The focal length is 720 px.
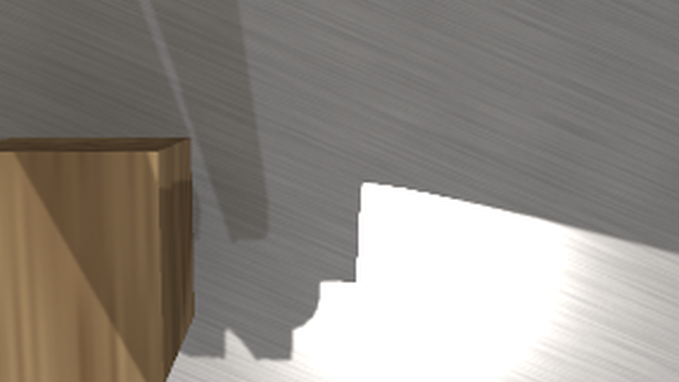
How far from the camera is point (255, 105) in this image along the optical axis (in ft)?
0.54

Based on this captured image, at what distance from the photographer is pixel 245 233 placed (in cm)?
16.8

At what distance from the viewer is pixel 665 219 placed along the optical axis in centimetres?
17.5

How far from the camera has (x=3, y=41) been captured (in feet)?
0.52

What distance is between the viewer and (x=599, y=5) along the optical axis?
16.7 centimetres

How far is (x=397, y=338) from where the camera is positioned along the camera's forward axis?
0.572 feet

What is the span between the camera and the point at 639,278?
6.95 inches

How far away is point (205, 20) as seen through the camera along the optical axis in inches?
6.35

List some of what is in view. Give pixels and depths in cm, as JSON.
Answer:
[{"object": "cube", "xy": [58, 259], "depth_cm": 12.3}]
